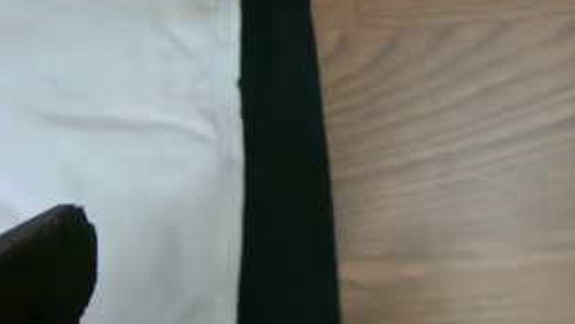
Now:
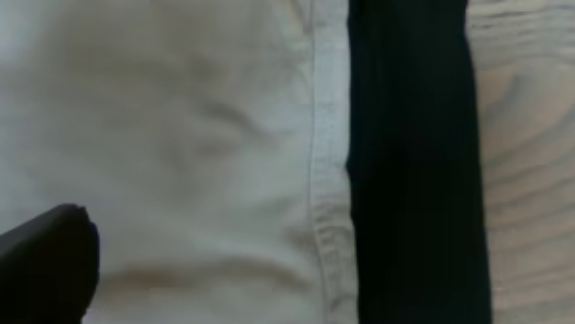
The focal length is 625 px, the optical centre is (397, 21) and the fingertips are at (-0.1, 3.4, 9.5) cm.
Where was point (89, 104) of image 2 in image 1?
[92, 23]
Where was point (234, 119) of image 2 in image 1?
[172, 40]
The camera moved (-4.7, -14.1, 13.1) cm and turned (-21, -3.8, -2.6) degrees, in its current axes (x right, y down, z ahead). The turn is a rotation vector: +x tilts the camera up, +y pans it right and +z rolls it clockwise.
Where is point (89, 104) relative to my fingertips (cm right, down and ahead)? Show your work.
Same point in image 1: (92, 23)
Lens distortion: small
With the camera's turn undone = (92, 23) rotated by (21, 3.8, 2.6) degrees = (128, -227)
Shift in y = -227 - 104 = -331 px
Pixels from centre = -227 - 21 = -248 px
Depth = (focal length * move down - pixels from centre * move ahead) / shift = (625 * (-14.1) - (-248) * 13.1) / (-331) = (-8812.5 - (-3248.8)) / (-331) = -5563.7 / (-331) = 16.8 cm
Right of the camera = (x - centre x) * depth / focal length = (89 - 397) * 16.8 / 625 = -8.3 cm
Down from the camera = (y - centre y) * depth / focal length = (104 - 21) * 16.8 / 625 = 2.2 cm
From the fingertips = (right, down, depth) - fingertips = (-8.3, 2.2, 16.8) - (-0.1, 3.4, 9.5) = (-8.2, -1.2, 7.3) cm
Between the fingers? no
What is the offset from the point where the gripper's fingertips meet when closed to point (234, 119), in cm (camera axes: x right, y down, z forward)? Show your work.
Same point in image 1: (172, 40)
Lens distortion: small
With the camera's turn undone = (172, 40) rotated by (21, 3.8, 2.6) degrees = (211, -205)
Shift in y = -205 - 119 = -324 px
Pixels from centre = -205 - 21 = -226 px
Depth = (focal length * move down - pixels from centre * move ahead) / shift = (625 * (-14.1) - (-226) * 13.1) / (-324) = (-8812.5 - (-2960.6)) / (-324) = -5851.9 / (-324) = 18.1 cm
Right of the camera = (x - centre x) * depth / focal length = (234 - 397) * 18.1 / 625 = -4.7 cm
Down from the camera = (y - centre y) * depth / focal length = (119 - 21) * 18.1 / 625 = 2.8 cm
From the fingertips = (right, down, depth) - fingertips = (-4.7, 2.8, 18.1) - (-0.1, 3.4, 9.5) = (-4.6, -0.6, 8.6) cm
Between the fingers? no
